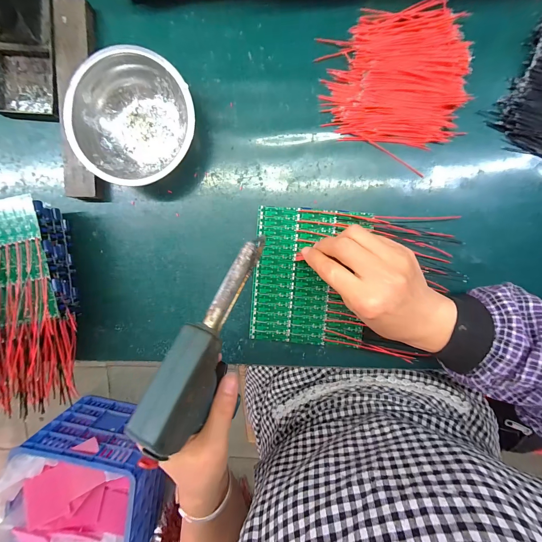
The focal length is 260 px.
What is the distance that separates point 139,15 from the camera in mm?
288

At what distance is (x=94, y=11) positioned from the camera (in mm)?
285

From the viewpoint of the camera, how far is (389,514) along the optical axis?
0.616ft

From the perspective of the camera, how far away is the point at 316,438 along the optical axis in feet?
0.99

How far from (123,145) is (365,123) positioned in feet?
0.89

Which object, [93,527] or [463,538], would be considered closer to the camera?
[463,538]

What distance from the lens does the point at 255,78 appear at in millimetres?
289

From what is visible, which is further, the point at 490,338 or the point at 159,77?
the point at 159,77

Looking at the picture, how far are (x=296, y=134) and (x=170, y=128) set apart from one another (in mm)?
141

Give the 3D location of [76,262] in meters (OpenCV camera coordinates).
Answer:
(-0.235, -0.010, 0.319)

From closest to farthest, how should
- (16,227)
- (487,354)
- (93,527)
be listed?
(487,354) → (16,227) → (93,527)

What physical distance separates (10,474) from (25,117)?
1012 millimetres

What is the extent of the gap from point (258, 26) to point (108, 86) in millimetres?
172

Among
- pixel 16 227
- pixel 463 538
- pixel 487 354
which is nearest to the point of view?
pixel 463 538

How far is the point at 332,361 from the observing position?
0.32 m

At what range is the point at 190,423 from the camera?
0.660 feet

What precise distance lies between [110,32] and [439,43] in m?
0.35

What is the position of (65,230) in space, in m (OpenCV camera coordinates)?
(-0.241, -0.047, 0.309)

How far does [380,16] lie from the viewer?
0.27 m

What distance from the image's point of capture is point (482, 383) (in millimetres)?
236

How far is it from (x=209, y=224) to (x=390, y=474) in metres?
0.29

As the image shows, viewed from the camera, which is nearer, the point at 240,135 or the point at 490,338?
the point at 490,338

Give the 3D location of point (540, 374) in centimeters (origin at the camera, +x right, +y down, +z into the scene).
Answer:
(22.9, 8.7, 22.4)
